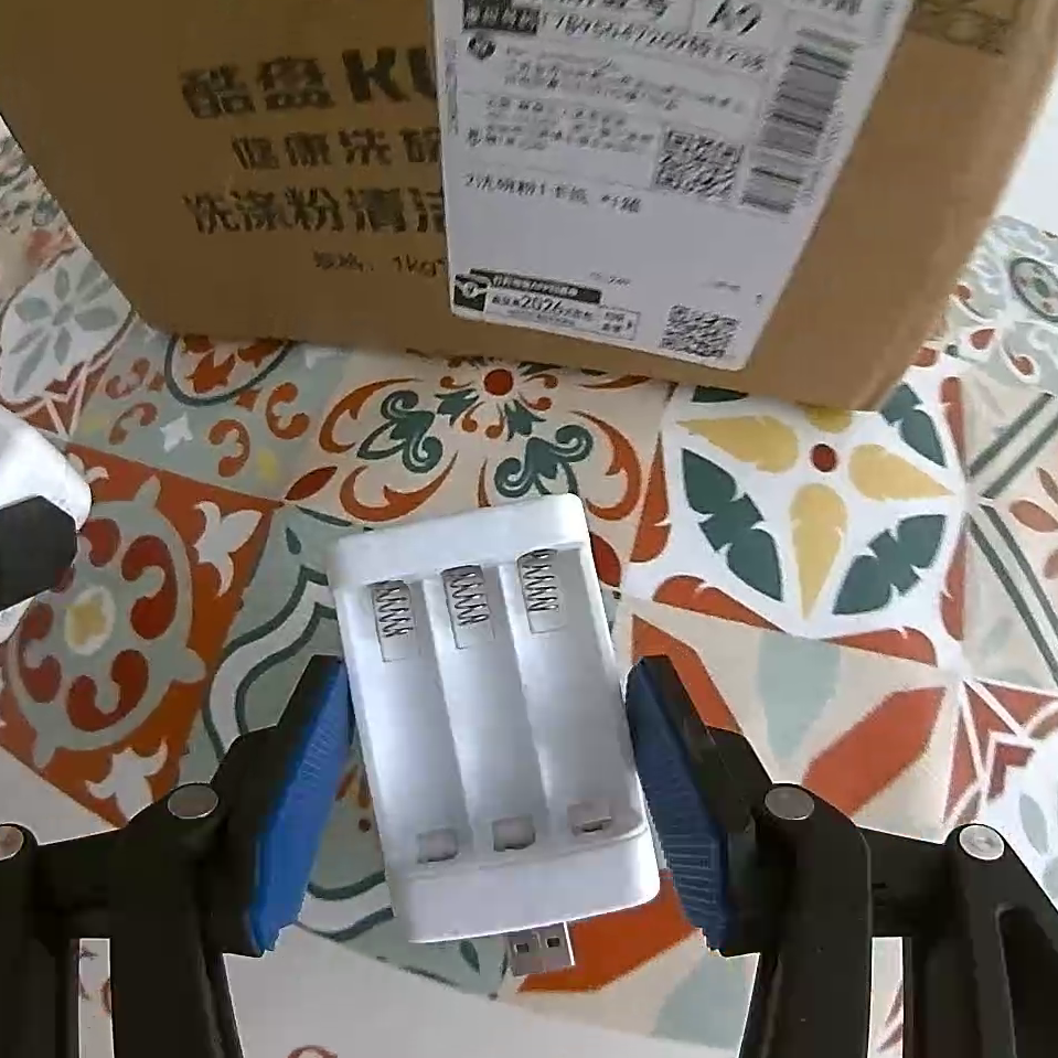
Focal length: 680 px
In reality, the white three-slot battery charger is 4.6 cm wide.
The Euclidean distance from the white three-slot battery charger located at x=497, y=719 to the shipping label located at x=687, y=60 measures 11.6 cm.
